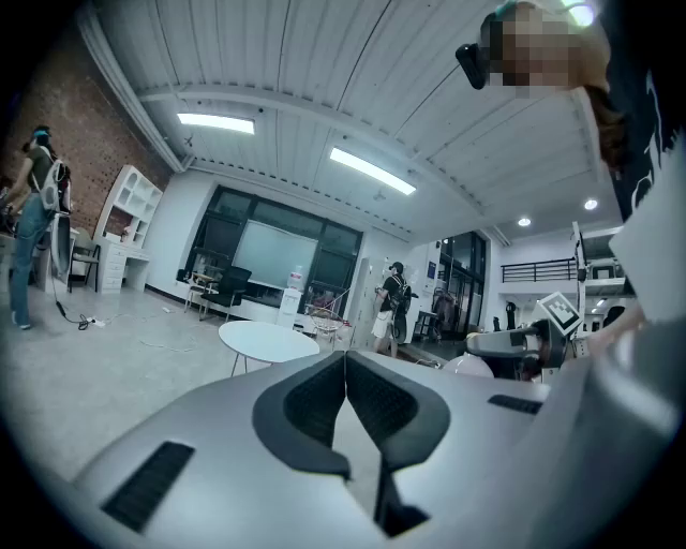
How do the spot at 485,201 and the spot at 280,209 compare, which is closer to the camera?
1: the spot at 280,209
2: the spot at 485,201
2
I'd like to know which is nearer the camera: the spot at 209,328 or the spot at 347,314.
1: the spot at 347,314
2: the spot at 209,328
2
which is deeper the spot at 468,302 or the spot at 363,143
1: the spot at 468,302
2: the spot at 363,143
1
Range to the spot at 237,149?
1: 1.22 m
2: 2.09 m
2
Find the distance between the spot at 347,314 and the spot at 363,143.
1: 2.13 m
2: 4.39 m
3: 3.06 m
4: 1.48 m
3
